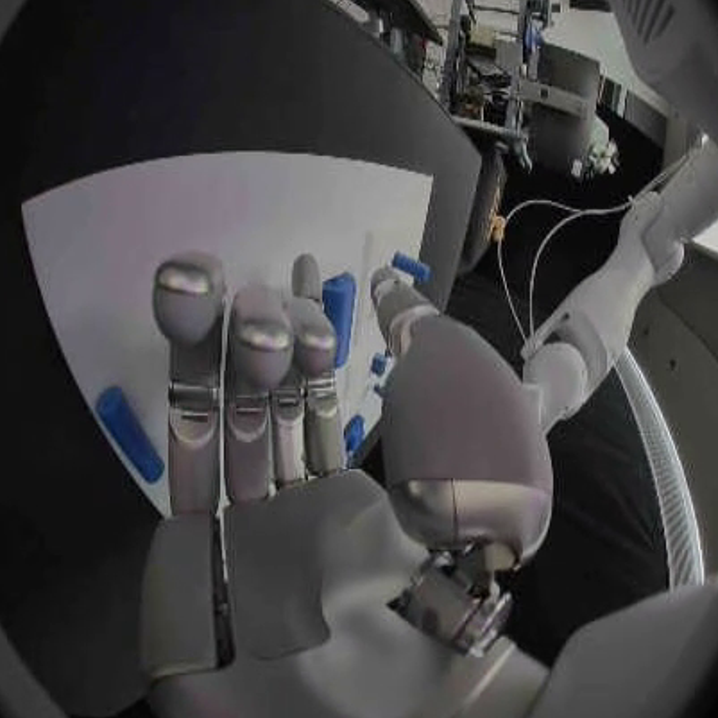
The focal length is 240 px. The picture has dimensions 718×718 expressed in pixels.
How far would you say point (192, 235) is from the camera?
0.090 meters

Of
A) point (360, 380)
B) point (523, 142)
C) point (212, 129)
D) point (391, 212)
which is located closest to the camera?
point (212, 129)

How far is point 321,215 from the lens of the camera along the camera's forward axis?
154mm

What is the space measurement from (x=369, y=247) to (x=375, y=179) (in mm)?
52

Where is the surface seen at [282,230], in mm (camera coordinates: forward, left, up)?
(133, 47, 63)

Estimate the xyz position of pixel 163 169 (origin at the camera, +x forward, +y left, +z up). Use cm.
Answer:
(6.7, 8.2, 6.3)

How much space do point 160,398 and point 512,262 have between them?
10.958 feet

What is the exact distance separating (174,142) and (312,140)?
8.5 centimetres

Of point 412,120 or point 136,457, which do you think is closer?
point 136,457

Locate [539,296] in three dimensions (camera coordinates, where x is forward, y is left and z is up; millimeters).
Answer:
(2435, -2223, 564)

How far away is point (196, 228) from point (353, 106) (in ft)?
0.428

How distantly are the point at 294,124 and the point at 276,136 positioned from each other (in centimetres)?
1.5

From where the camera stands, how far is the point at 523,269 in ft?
8.210

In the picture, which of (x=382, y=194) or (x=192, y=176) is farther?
(x=382, y=194)

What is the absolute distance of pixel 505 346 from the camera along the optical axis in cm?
179.7

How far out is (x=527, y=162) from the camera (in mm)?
838

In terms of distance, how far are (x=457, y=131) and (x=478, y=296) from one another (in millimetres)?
2302

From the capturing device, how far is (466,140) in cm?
35.4

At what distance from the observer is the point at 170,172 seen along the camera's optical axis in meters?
0.070

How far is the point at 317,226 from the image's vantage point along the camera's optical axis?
0.155 metres

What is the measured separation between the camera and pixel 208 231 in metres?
0.096

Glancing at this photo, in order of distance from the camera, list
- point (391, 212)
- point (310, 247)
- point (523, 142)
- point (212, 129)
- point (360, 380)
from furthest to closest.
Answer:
point (523, 142)
point (360, 380)
point (391, 212)
point (310, 247)
point (212, 129)

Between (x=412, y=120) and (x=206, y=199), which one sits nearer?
(x=206, y=199)
